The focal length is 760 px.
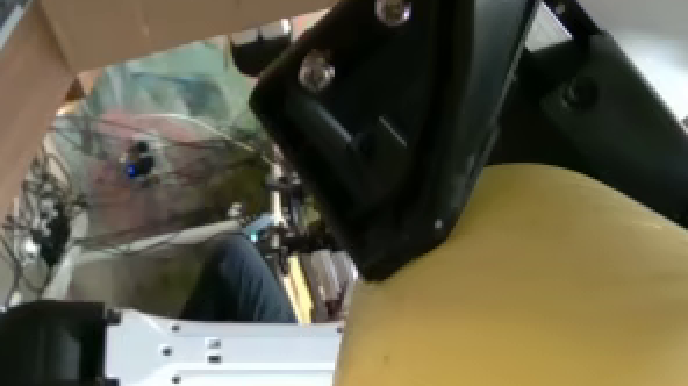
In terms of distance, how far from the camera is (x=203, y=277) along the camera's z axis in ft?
6.424

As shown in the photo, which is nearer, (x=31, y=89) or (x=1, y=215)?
(x=1, y=215)

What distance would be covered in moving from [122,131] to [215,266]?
1251mm

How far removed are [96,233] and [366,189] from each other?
290.8 cm

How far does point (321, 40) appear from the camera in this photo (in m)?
0.157

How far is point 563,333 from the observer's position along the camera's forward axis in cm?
6.9

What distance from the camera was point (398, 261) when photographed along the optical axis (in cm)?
10.7

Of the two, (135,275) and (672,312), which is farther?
(135,275)

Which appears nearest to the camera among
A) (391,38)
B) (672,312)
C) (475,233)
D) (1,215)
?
(672,312)

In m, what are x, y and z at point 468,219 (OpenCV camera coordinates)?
(0.018, 0.004, 0.109)

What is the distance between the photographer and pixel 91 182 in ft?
9.979

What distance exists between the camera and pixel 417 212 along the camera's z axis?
0.353ft

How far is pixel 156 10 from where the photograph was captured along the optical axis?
895 mm

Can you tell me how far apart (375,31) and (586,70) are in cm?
5.2

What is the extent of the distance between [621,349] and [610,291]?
0.012m

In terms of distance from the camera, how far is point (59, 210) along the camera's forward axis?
2817 millimetres

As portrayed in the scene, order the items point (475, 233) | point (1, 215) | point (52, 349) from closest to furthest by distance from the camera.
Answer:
point (475, 233)
point (52, 349)
point (1, 215)

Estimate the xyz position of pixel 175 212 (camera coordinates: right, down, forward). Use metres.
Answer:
(-0.652, 0.076, 2.900)

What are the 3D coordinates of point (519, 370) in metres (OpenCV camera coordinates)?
(0.015, 0.016, 0.066)

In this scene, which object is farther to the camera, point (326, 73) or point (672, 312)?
point (326, 73)

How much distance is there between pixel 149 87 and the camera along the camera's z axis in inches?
114.85

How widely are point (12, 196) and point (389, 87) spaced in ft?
2.135

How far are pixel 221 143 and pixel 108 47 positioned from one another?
6.823ft
